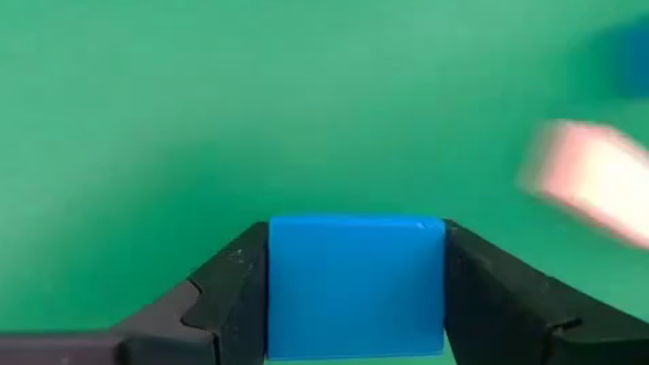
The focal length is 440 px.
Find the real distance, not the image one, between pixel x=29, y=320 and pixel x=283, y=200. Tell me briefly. Roughly 7.9cm.
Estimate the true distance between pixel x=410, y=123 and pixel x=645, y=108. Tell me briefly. It's about 11.5cm.
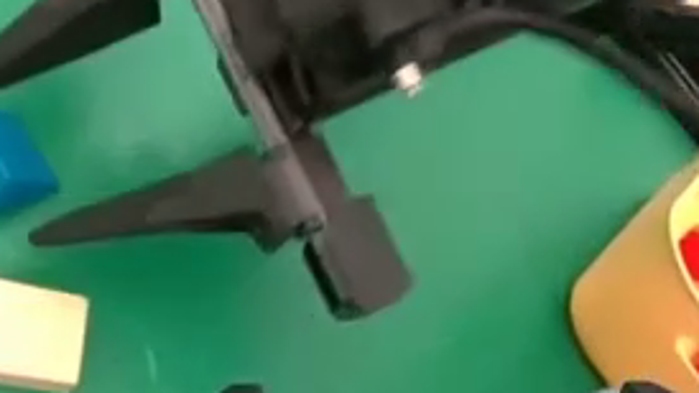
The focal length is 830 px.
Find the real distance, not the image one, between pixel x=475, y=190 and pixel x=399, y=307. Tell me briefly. Roughly 9.0cm.
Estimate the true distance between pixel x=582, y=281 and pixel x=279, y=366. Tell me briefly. It's about 17.5cm.
